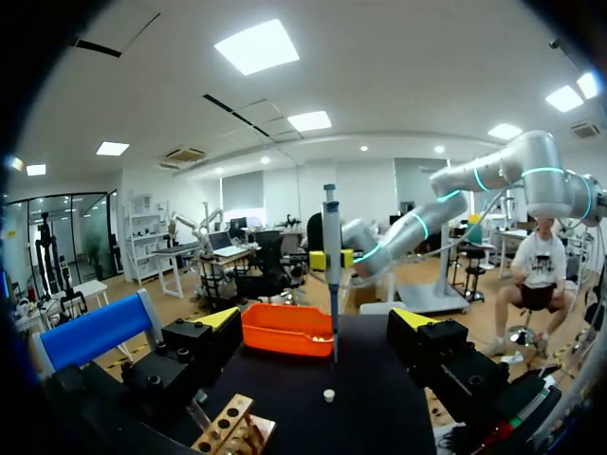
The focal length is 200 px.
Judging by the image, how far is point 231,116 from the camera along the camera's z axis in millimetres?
2313

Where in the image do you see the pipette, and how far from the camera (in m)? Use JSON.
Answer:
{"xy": [331, 238], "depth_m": 0.288}

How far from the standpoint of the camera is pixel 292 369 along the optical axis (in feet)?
1.431

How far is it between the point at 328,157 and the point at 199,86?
3.890 metres

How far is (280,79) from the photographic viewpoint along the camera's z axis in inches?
64.60

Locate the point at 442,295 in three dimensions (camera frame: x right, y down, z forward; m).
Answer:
(1.558, 0.702, 1.996)

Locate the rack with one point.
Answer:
(229, 431)

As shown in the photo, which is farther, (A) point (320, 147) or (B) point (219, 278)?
(A) point (320, 147)

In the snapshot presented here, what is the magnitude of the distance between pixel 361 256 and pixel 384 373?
0.318 meters

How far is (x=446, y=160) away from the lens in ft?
14.866

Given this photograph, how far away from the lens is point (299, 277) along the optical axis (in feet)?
7.318

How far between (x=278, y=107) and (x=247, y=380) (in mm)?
2868

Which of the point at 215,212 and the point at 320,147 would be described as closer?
the point at 215,212

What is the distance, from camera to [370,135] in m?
3.295

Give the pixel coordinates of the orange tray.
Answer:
(285, 327)

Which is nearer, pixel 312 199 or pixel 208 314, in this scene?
pixel 208 314

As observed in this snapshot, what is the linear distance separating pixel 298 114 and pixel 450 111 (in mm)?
2307

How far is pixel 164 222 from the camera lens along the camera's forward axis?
13.103 ft

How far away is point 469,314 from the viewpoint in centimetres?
162.9

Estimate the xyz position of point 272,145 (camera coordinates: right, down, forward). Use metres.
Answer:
(-0.819, -1.859, 3.731)
